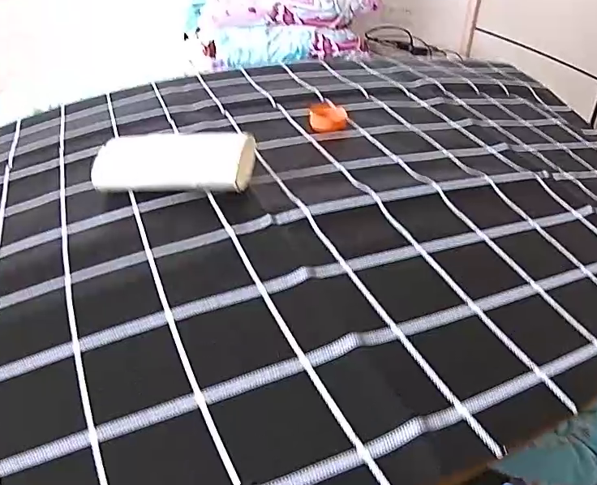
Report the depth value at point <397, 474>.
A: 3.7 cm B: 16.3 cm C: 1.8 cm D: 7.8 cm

B

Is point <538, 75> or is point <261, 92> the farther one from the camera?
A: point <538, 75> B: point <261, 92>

A

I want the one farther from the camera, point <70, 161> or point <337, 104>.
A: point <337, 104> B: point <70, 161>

A

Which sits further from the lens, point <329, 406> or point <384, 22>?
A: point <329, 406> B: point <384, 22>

B

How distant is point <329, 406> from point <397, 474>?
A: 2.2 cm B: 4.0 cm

B

